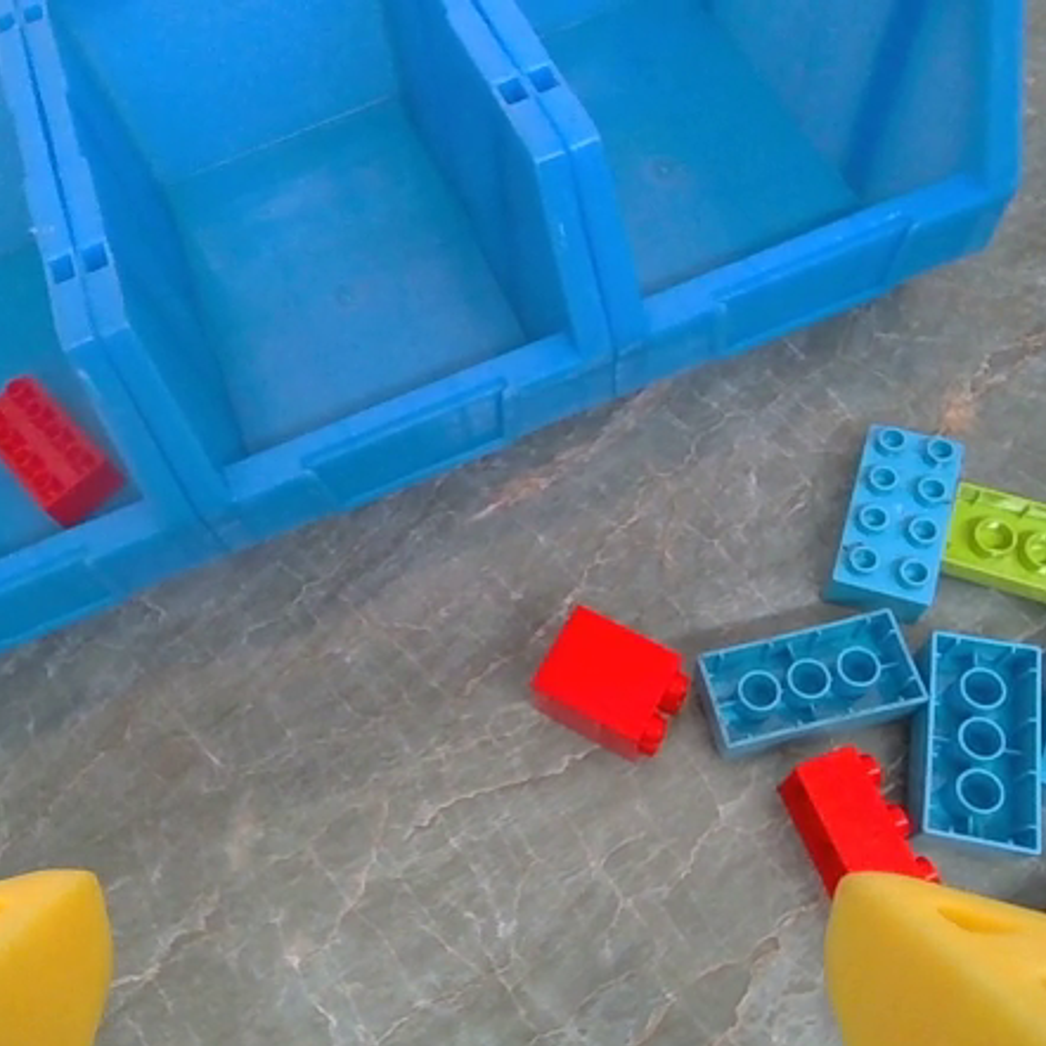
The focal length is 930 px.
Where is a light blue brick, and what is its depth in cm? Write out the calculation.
Position in the image: (976, 732)
Edge pixels: (976, 637), (976, 843)
Size in the image = 843 - 637 = 206 px
Actual size: about 6.3 cm
Depth = focal length * actual size / size in the image = 930 * 6.3 / 206 = 28.4 cm
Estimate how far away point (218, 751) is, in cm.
33.7
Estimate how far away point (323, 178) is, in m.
0.442
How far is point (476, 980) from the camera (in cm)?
29.3
